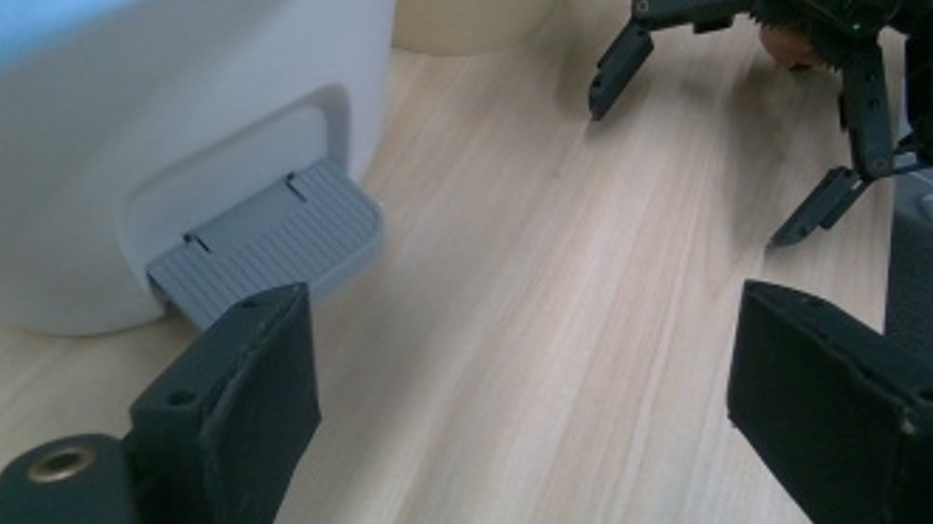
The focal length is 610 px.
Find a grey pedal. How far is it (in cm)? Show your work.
Pixel: (300, 232)
Opposite edges: (181, 307), (372, 198)
Size in pixels = √((372 − 181)² + (307 − 198)²) = 220 px
True size ≈ 6.7 cm
Distance from the camera = focal length × true size ÷ size in pixels = 610 × 6.7 ÷ 220 = 18.6 cm
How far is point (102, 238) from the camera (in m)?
0.155
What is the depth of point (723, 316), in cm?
23.8
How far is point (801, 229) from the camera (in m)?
0.242
